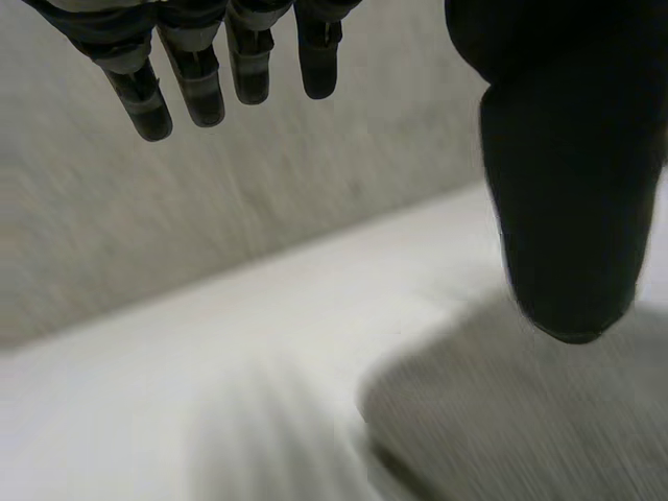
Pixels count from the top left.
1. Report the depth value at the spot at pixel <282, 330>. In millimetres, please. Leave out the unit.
477
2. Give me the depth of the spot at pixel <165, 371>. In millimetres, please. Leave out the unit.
448
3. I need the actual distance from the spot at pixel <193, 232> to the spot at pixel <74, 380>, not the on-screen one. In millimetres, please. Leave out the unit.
270
